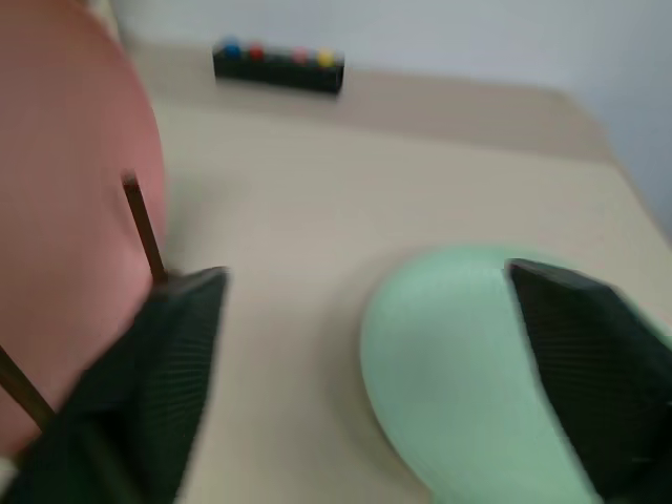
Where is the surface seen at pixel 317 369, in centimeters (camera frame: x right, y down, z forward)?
(-0.8, 7.2, 25.2)

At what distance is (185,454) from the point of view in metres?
0.074

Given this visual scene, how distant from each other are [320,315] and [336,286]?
0.029 metres

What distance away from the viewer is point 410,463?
20.8 cm

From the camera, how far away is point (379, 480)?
208mm

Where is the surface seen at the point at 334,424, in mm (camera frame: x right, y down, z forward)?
(2, 96, 228)

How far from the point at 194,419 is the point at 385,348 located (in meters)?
0.180

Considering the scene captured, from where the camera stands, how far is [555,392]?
0.082 meters

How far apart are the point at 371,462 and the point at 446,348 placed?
0.284 feet

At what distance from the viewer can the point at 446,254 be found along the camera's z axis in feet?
1.056

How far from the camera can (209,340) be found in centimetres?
8.6

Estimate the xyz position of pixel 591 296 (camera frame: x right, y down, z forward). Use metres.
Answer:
(0.046, 0.008, 0.073)

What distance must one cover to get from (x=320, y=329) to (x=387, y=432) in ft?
0.264

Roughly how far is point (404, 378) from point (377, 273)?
0.096 meters

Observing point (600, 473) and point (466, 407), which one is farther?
point (466, 407)

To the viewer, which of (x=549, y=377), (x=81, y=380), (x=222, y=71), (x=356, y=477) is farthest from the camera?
(x=222, y=71)

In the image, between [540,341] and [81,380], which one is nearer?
[81,380]

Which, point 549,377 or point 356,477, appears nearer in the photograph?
point 549,377

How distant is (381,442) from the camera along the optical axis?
222 millimetres

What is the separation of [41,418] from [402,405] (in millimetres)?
167

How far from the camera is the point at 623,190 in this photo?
0.430m

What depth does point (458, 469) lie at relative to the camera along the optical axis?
0.210m

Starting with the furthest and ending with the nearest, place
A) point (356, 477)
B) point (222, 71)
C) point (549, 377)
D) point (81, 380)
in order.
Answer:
1. point (222, 71)
2. point (356, 477)
3. point (549, 377)
4. point (81, 380)
